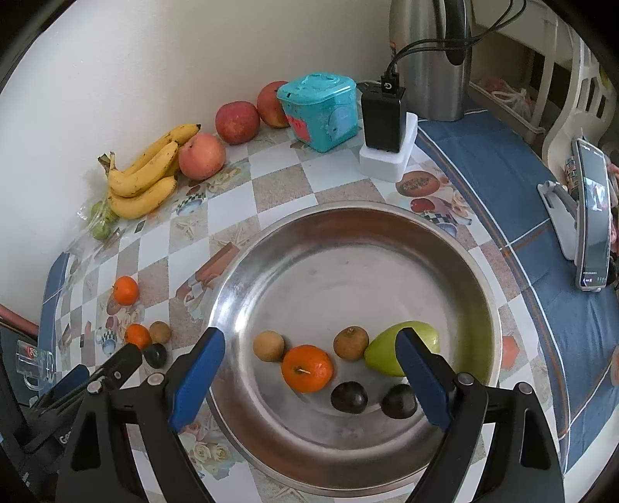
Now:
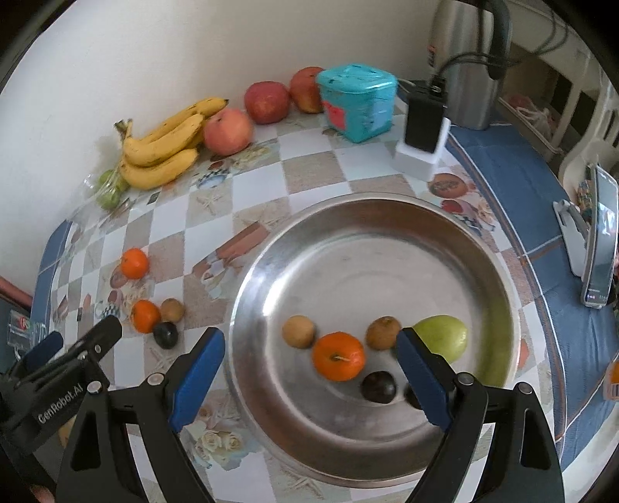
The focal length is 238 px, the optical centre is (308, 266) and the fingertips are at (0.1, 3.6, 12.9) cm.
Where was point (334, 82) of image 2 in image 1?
[292, 95]
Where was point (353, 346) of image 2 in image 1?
[318, 357]
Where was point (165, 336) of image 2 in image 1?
[155, 357]
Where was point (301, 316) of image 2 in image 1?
[270, 331]
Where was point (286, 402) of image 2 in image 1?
[262, 414]
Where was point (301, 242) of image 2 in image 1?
[268, 258]
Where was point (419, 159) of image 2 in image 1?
[383, 161]
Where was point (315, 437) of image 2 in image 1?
[293, 447]
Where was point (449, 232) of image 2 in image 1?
[416, 234]
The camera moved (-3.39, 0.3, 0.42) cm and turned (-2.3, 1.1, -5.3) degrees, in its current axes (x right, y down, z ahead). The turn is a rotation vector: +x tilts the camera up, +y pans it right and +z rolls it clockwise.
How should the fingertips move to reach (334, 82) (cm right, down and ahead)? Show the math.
Same point in image 1: (292, 95)
Lens distortion: too large to triangulate
Depth by eye ≈ 20.8 cm
Right of the camera ≈ 3.0 cm
Down from the camera ≈ -20.8 cm
From the fingertips = (right, down, depth) - fingertips = (3.0, -20.8, 20.8) - (0.1, 3.6, 12.9) = (2.9, -24.4, 7.9) cm
Between the fingers? no
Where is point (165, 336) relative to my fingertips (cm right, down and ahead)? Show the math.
Same point in image 1: (155, 357)
Lens distortion: too large to triangulate
Depth by eye ≈ 19.6 cm
Right of the camera ≈ -14.1 cm
Down from the camera ≈ 6.9 cm
From the fingertips = (right, down, depth) - fingertips = (-14.1, 6.9, 19.6) - (0.1, 3.6, 12.9) = (-14.2, 3.3, 6.7) cm
Between the fingers? no
